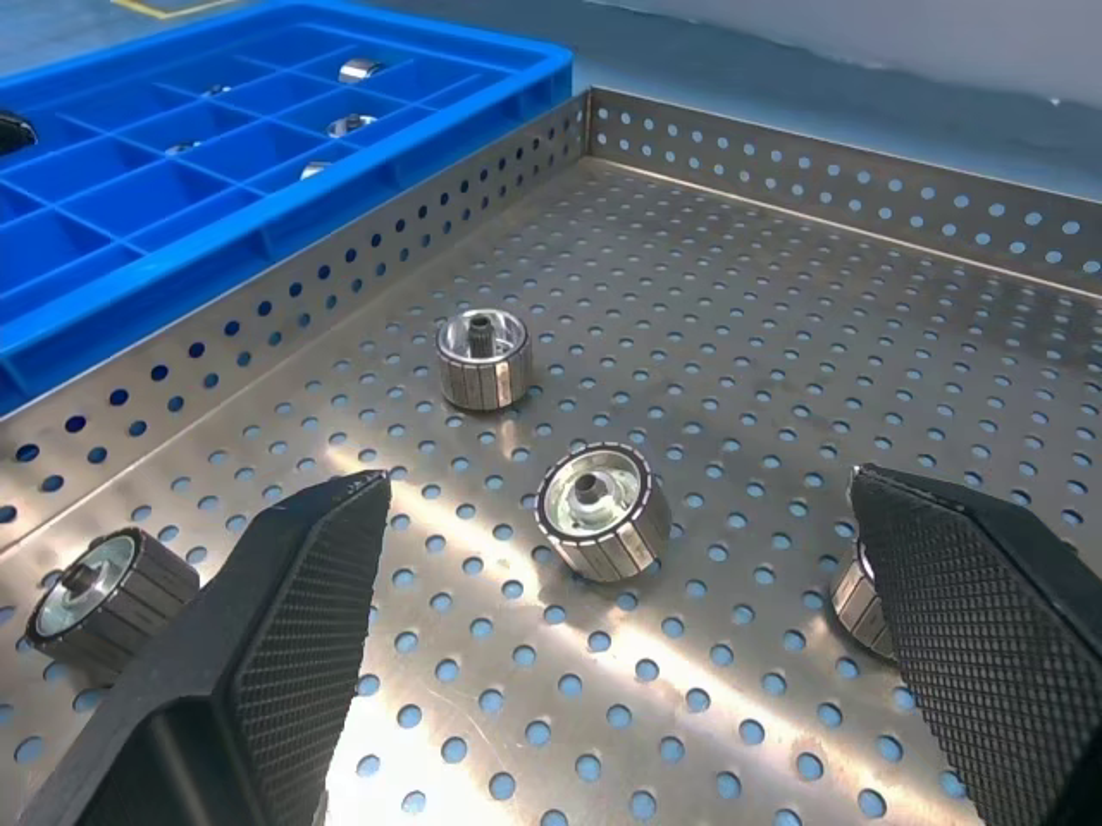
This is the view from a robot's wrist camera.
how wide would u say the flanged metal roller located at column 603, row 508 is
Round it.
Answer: around 4 centimeters
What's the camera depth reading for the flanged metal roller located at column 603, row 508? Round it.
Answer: around 21 centimeters
